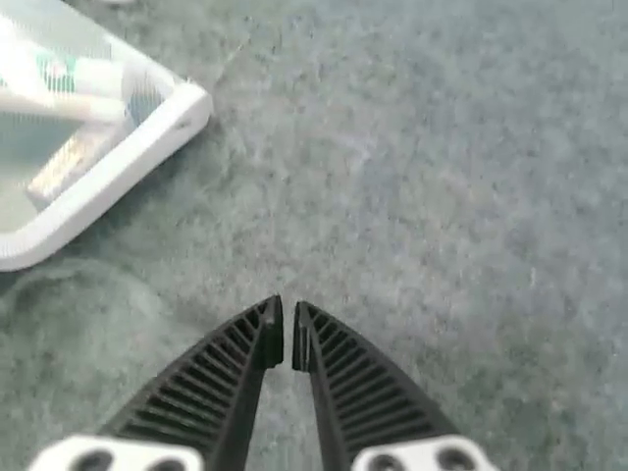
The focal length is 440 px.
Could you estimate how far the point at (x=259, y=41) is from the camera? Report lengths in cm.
roughly 26.9 centimeters
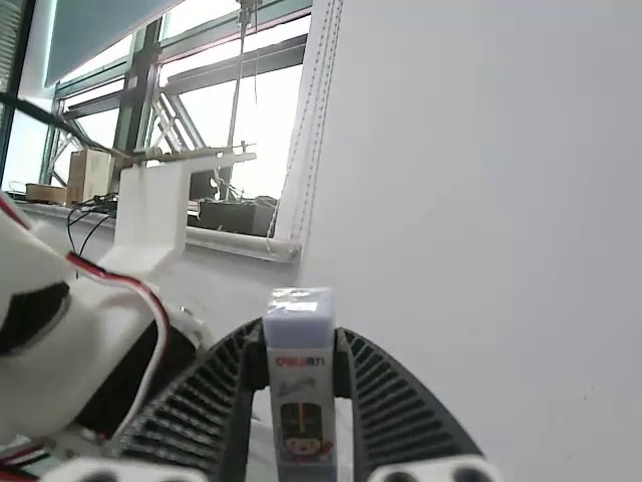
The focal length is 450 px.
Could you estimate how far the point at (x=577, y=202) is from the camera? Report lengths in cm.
roughly 43.2 centimeters
